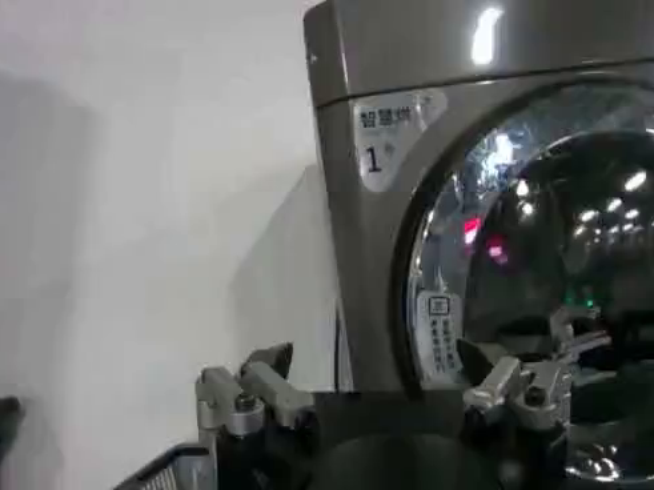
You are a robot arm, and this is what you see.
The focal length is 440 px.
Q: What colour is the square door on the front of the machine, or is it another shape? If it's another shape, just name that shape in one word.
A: Round
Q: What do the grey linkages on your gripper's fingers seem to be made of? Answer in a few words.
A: Silvery grey metal
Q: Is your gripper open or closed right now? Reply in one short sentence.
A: My gripper is open.
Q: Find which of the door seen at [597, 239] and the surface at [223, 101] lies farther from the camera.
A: surface at [223, 101]
